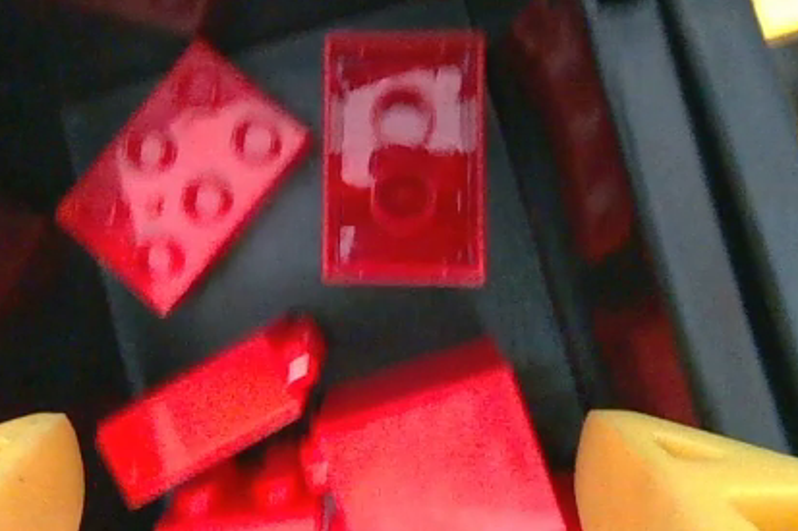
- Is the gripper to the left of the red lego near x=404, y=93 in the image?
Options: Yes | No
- Yes
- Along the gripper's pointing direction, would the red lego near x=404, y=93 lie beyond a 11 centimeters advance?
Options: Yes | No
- No
